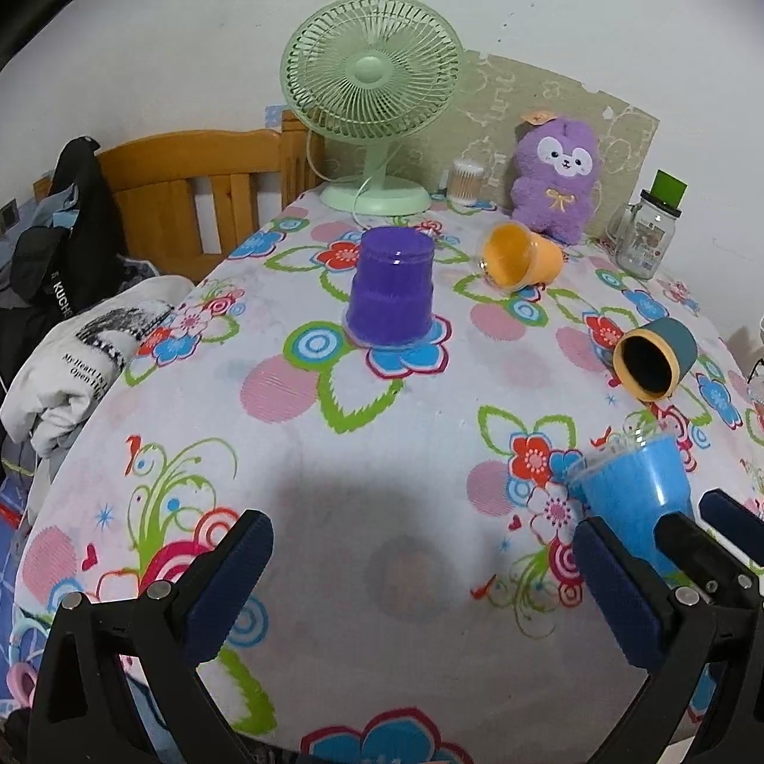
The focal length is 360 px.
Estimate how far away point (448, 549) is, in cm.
18.6
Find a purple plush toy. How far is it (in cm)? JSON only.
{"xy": [558, 163], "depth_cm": 42.7}
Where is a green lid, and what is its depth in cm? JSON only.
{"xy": [669, 189], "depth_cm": 37.0}
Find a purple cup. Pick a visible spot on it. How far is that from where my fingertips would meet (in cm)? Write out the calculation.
Where the fingertips would meet: pixel (419, 504), depth ~ 13.1 cm
Purple cup: pixel (392, 287), depth ~ 24.0 cm
Ahead = object depth - fingertip depth = 24.0 - 13.1 = 10.9 cm
Right of the fingertips ~ -1.9 cm
Down from the fingertips ~ -12.0 cm
Straight-line distance = sqrt(ahead**2 + right**2 + down**2) = sqrt(10.9**2 + (-1.9)**2 + (-12.0)**2) = 16.3 cm
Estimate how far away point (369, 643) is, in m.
0.148
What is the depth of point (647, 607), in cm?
6.3
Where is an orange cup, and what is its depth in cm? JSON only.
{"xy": [516, 258], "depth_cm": 35.6}
